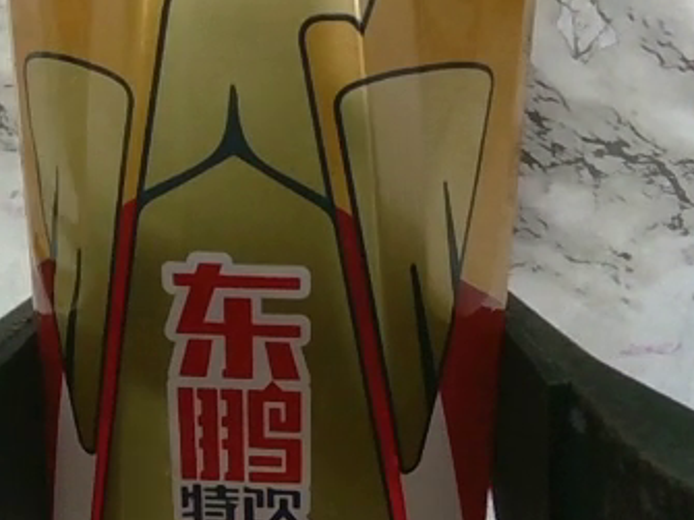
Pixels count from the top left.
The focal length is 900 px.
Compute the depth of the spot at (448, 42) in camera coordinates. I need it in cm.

About 9.6 centimeters.

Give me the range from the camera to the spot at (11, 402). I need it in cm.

About 11.0 centimeters.

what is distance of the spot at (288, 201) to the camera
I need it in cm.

About 9.5 centimeters.

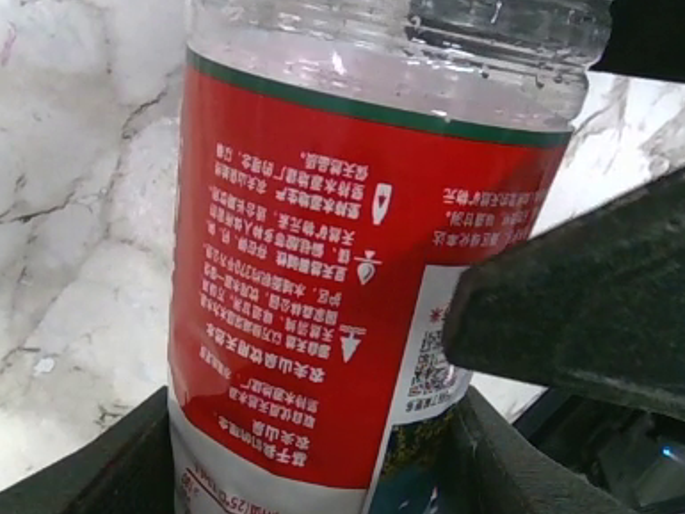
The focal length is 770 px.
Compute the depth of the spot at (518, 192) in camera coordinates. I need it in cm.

About 10.3 centimeters.

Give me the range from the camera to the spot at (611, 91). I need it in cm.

About 34.1 centimeters.

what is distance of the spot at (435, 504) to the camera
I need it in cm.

About 12.8 centimeters.

